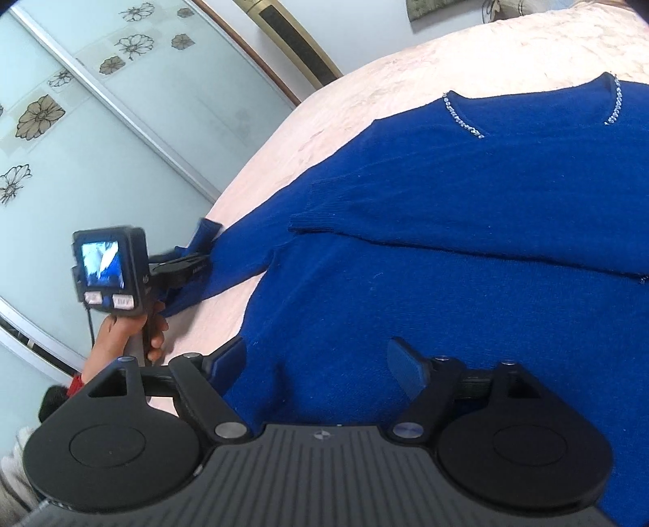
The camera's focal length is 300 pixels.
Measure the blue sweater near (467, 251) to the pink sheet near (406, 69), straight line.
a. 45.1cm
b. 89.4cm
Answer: a. 45.1cm
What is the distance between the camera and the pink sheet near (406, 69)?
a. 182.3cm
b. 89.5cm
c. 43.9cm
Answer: c. 43.9cm
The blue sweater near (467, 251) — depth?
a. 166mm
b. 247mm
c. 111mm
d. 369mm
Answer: a. 166mm
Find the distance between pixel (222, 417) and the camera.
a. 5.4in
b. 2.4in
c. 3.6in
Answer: b. 2.4in
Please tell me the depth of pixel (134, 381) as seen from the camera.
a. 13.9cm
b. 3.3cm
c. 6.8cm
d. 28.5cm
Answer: c. 6.8cm
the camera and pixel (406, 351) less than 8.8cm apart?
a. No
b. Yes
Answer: a. No
